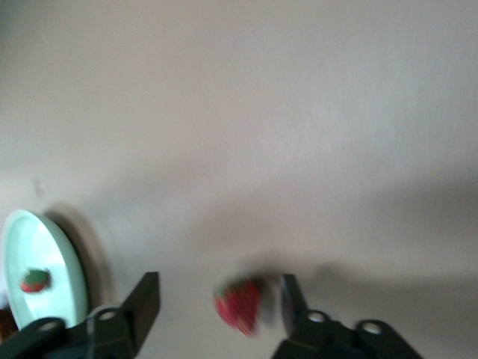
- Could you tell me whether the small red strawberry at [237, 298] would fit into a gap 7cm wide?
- yes
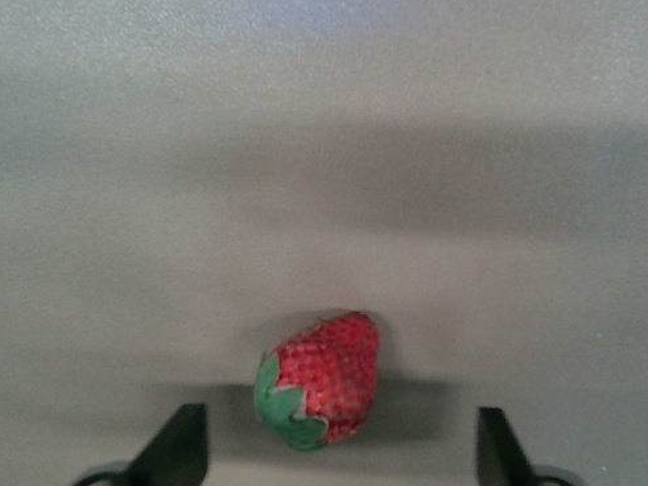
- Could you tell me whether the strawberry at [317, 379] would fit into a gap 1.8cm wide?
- no
